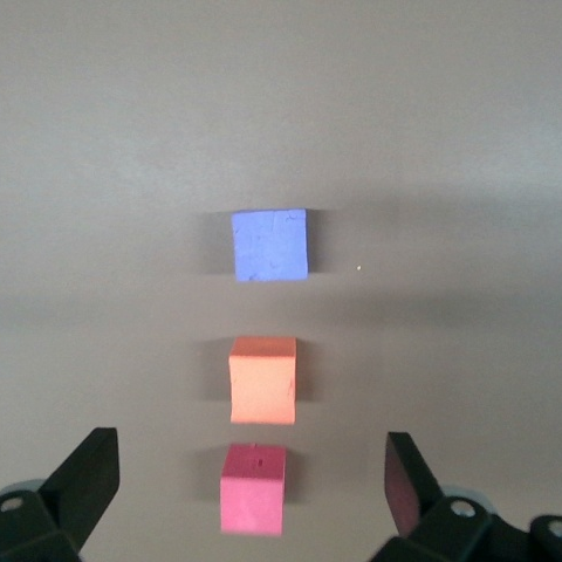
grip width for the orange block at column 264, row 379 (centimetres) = 5.9
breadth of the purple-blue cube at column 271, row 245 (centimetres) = 6.2
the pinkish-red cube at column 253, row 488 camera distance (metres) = 0.430
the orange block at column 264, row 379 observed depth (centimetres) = 40.7
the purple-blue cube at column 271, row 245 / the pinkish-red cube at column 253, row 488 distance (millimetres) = 232
